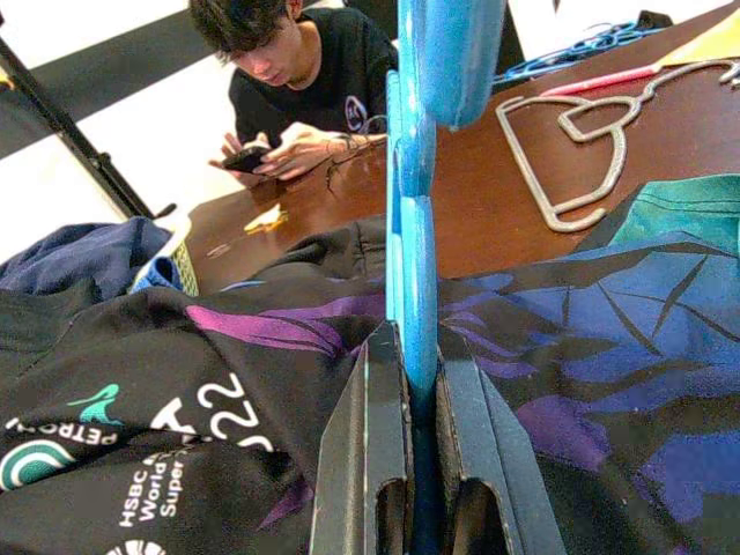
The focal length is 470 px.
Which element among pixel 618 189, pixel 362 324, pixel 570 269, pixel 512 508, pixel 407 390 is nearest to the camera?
pixel 512 508

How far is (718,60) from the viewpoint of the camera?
1.480ft

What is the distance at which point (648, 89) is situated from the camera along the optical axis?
46.7 centimetres

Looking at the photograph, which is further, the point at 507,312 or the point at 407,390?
the point at 507,312

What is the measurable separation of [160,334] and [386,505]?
161 mm

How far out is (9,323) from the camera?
1.038 ft

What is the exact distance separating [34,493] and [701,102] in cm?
52.7

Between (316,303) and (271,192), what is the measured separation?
25.42 inches

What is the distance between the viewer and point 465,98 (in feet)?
0.203

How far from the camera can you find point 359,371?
8.7cm

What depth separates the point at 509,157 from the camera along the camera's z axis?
48.9cm

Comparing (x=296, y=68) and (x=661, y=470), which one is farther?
(x=296, y=68)

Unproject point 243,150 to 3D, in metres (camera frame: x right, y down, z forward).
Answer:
(-0.214, -0.197, 0.787)

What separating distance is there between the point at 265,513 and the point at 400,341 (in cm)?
10.7

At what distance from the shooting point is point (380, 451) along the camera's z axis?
0.068 metres

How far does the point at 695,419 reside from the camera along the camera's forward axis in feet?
0.536

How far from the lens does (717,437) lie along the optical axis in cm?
15.8

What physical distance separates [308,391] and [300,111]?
93.1cm

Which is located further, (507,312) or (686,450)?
(507,312)

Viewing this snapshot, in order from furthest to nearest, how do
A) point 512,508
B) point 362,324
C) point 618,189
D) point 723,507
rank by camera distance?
1. point 618,189
2. point 362,324
3. point 723,507
4. point 512,508

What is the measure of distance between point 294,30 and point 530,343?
0.839 m

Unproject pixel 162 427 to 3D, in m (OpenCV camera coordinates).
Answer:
(-0.075, 0.057, 0.168)

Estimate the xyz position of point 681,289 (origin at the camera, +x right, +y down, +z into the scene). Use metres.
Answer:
(0.138, 0.009, 0.208)
